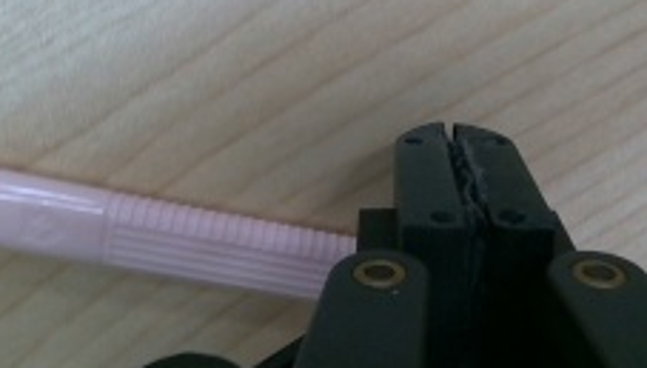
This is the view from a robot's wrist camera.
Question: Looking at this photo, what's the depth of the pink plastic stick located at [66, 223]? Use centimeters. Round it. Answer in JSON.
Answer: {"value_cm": 11}

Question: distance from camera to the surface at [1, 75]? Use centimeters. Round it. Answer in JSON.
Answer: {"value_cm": 10}

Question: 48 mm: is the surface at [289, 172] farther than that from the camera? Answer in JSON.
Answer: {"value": true}

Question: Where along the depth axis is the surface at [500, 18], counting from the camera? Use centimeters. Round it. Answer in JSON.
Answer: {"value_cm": 11}

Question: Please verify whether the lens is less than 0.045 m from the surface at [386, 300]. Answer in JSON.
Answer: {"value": false}

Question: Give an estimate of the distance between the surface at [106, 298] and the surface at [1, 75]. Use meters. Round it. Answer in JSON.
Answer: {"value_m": 0.04}

